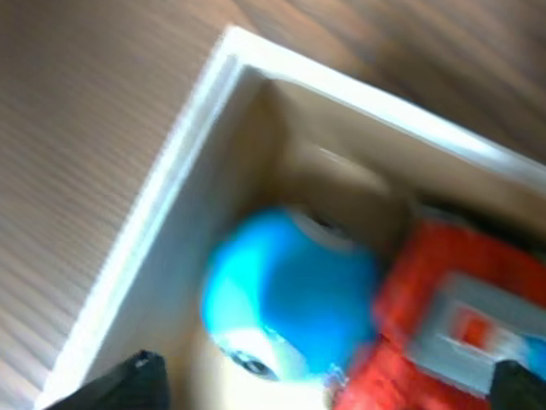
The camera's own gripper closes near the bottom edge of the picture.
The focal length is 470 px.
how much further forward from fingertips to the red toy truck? Roughly 3.3 centimeters.
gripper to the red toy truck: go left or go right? Right, no doubt.
